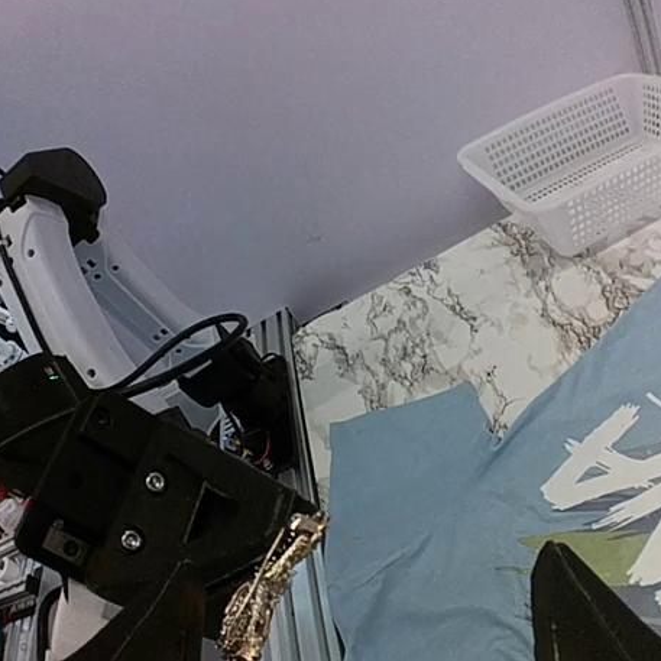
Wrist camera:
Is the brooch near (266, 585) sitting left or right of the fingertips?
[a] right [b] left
[b]

